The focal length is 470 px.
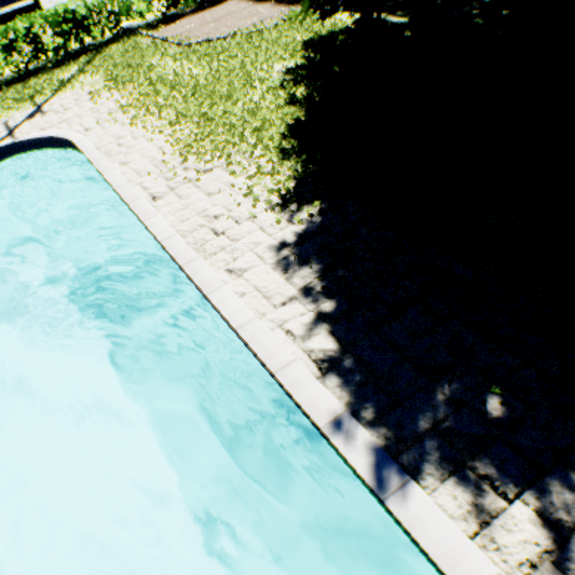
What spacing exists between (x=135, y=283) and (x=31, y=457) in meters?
4.59

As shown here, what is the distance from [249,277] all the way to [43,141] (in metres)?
9.32

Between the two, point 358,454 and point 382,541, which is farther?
point 382,541

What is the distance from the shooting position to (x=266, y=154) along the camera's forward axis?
28.9 ft

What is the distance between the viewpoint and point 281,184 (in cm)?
799

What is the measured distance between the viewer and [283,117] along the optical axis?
32.2 ft

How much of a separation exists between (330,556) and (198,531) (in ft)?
5.91

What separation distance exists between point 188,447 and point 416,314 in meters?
4.29

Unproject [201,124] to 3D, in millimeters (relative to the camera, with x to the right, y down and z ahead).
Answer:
(-1988, -3719, 10543)

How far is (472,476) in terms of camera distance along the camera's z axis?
4066mm

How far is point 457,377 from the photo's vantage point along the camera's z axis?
4.76 metres

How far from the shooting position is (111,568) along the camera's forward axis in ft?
20.7

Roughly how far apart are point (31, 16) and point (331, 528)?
20474 millimetres

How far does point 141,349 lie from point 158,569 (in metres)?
4.27

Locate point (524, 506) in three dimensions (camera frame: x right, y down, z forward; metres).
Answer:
(1.79, 1.67, 3.85)

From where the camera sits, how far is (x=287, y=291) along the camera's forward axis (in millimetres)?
6046

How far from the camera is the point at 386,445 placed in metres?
4.37

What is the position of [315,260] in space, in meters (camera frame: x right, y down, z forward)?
(0.35, -0.37, 6.38)

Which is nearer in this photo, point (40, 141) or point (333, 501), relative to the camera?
point (333, 501)

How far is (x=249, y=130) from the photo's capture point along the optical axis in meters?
9.70

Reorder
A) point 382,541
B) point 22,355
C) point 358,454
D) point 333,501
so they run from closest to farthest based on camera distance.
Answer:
point 358,454
point 382,541
point 333,501
point 22,355

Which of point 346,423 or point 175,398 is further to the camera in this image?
point 175,398

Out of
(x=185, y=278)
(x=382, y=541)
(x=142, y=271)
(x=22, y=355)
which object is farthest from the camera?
(x=142, y=271)
